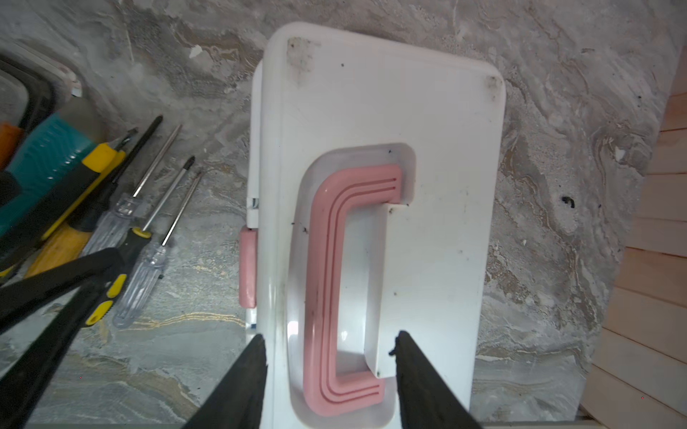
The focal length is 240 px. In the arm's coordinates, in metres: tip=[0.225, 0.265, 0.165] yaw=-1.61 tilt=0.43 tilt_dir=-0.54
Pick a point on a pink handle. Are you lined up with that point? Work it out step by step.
Pink handle: pixel (328, 259)
Where the gripper would land: (312, 313)
Gap right in the image ≈ 0.008 m
Gap up in the image ≈ 0.024 m
Image right, in the arm's axes = (cos(yaw), sin(yaw)) = (cos(-1.61), sin(-1.61)) = (-0.039, -0.999)
Image up, in the arm's axes = (-sin(yaw), cos(yaw)) = (0.999, -0.039)
Move = gap right · image right + gap up · image up = 0.008 · (-0.039, -0.999) + 0.024 · (0.999, -0.039) = (0.024, -0.009) m
Goal = tip + move = (0.225, 0.265) + (0.024, -0.009) = (0.249, 0.256) m
Length of the move = √(0.024² + (-0.009)²) = 0.026 m
Lined up (within 0.02 m)? 0.026 ≥ 0.02, so no
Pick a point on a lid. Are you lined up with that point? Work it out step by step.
Lid: pixel (438, 148)
Where the gripper would land: (312, 313)
Gap right in the image ≈ 0.069 m
Gap up in the image ≈ 0.078 m
Image right, in the arm's axes = (cos(yaw), sin(yaw)) = (cos(-1.61), sin(-1.61)) = (-0.039, -0.999)
Image up, in the arm's axes = (-sin(yaw), cos(yaw)) = (0.999, -0.039)
Move = gap right · image right + gap up · image up = 0.069 · (-0.039, -0.999) + 0.078 · (0.999, -0.039) = (0.075, -0.072) m
Goal = tip + move = (0.225, 0.265) + (0.075, -0.072) = (0.300, 0.193) m
Length of the move = √(0.075² + (-0.072)²) = 0.104 m
Lined up (within 0.02 m)? 0.104 ≥ 0.02, so no
